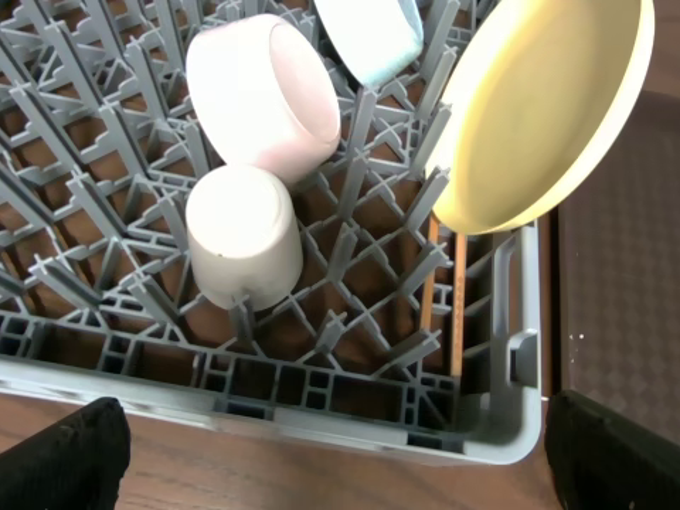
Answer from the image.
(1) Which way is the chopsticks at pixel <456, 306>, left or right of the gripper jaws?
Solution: Right
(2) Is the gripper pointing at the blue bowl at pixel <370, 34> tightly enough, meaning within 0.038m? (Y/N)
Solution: N
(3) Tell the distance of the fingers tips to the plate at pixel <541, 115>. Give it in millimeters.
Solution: Roughly 269mm
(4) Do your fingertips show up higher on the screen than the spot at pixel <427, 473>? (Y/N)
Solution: Y
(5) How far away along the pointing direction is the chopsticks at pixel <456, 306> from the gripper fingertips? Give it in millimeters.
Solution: Roughly 214mm
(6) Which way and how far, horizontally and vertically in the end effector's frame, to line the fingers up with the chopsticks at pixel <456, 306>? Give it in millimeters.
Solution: Right by 90mm, down by 109mm
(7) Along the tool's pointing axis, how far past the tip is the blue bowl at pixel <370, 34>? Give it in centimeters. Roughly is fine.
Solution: Roughly 29cm
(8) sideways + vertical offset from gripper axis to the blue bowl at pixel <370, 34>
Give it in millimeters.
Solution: Right by 27mm, up by 70mm
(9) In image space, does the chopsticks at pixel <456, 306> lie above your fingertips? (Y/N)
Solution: Y
